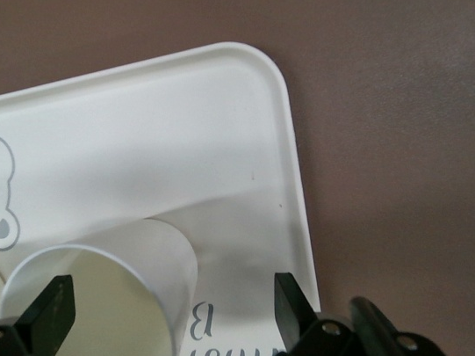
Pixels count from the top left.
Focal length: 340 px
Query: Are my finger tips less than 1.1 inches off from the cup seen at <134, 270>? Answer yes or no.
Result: no
